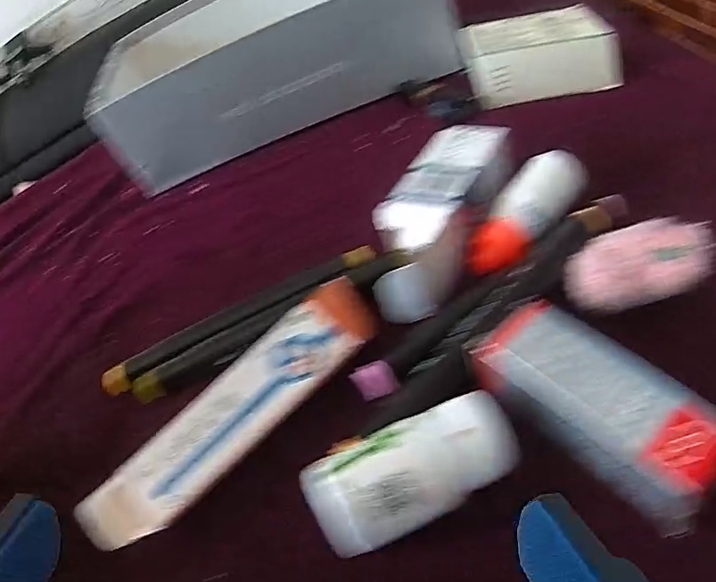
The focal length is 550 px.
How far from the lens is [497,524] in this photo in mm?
162

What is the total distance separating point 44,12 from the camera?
1.30 metres

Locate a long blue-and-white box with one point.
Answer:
(234, 420)

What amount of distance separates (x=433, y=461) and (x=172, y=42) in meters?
0.50

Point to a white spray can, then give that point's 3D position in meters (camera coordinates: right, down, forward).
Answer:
[528,197], at (0.078, -0.044, 0.242)

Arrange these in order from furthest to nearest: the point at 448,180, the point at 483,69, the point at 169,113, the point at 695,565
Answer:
the point at 169,113 > the point at 483,69 > the point at 448,180 > the point at 695,565

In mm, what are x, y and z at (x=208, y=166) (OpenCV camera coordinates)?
(-119, -103, 428)

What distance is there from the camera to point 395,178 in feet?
1.09

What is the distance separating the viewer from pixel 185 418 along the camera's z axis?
0.691 ft

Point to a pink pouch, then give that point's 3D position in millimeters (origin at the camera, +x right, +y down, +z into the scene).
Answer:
(639, 264), at (104, -12, 184)

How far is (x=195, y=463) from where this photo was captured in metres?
0.20

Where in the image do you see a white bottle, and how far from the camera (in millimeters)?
[407, 473], 155 millimeters

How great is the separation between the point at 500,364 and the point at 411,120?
25.1 centimetres

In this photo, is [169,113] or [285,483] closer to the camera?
[285,483]

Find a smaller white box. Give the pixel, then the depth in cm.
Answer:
(546,54), 33.2 cm

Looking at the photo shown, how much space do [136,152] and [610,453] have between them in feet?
1.28

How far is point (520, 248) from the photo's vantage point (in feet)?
0.78

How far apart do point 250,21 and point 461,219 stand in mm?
386

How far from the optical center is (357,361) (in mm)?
234

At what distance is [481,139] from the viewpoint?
0.884ft

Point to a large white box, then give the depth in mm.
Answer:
(278, 54), 371 mm

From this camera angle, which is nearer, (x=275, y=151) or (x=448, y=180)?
(x=448, y=180)

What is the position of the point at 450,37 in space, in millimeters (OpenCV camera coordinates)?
(76, -195, 389)
